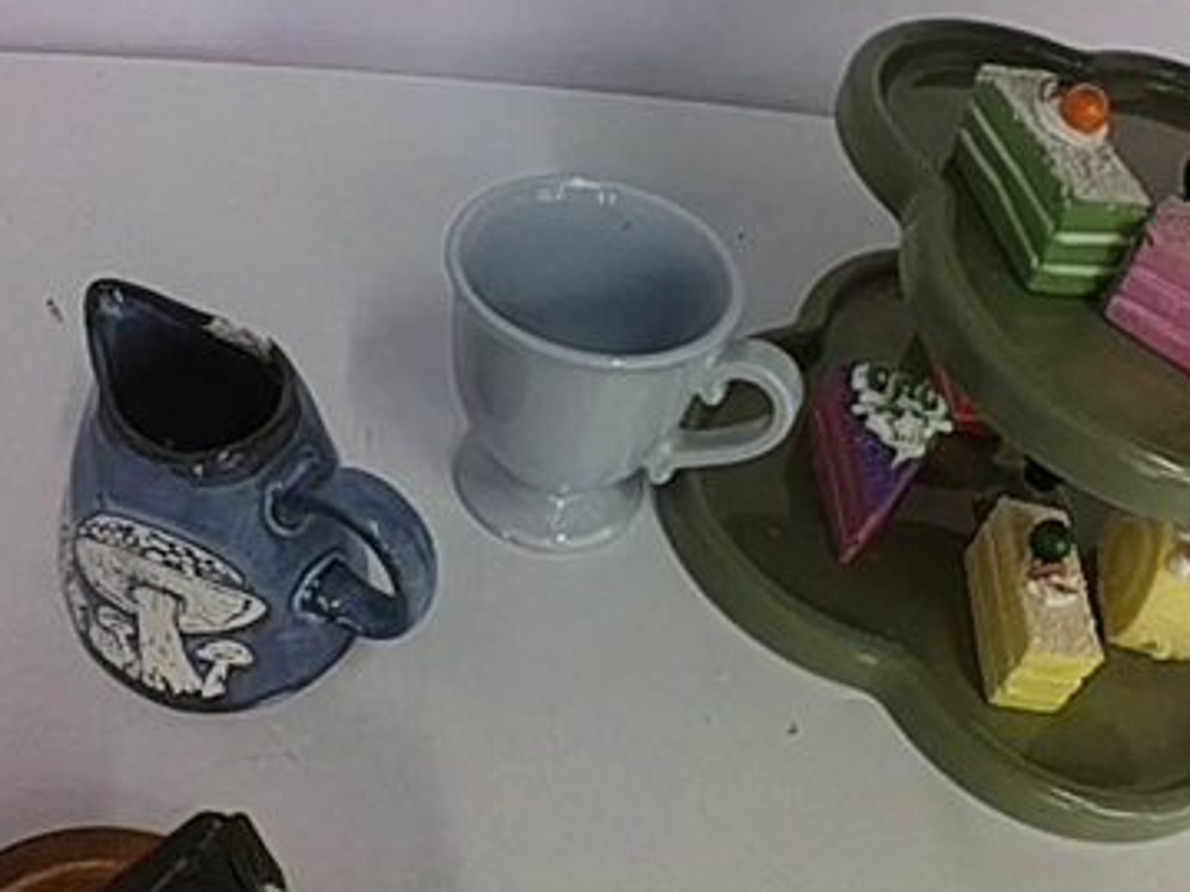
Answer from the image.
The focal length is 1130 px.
The physical width of the white cup near (598,296) comes out to 90 millimetres.
The real-world width of the green cake near (1062,200) is close to 40 millimetres.
Taking depth into account, the green cake near (1062,200) and the pink cake near (1178,300) are 41 millimetres apart.
In camera coordinates, the pink cake near (1178,300) has a depth of 281 millimetres.
Comparing the green cake near (1062,200) with the white cup near (598,296), the nearer to the camera is the green cake.
